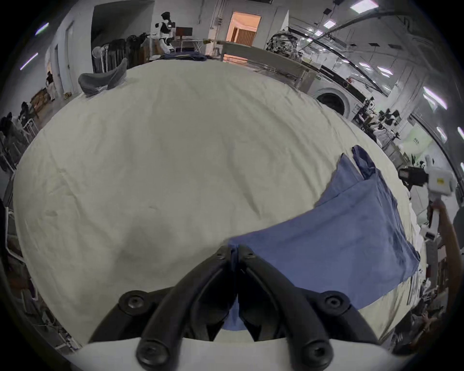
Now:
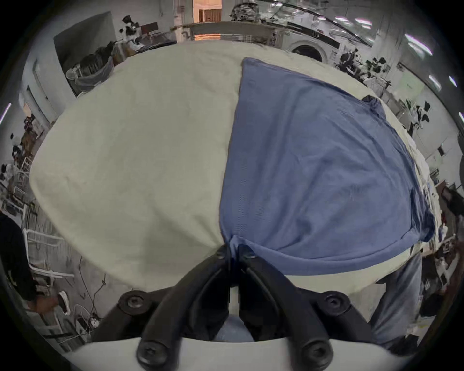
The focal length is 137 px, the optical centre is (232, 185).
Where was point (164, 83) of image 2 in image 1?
[176, 151]
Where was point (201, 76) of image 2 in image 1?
[233, 155]
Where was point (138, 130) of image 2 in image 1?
[136, 261]
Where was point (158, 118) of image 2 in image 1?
[164, 252]
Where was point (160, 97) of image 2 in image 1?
[167, 192]
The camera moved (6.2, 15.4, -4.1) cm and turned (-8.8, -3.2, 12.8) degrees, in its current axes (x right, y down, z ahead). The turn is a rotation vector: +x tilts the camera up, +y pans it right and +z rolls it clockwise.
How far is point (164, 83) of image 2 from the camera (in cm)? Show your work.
In image 1: (176, 151)
Lens distortion: too large to triangulate
Estimated depth ≈ 20.8 cm
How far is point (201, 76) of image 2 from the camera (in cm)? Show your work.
In image 1: (233, 155)
Lens distortion: too large to triangulate
Estimated depth ≈ 22.0 cm
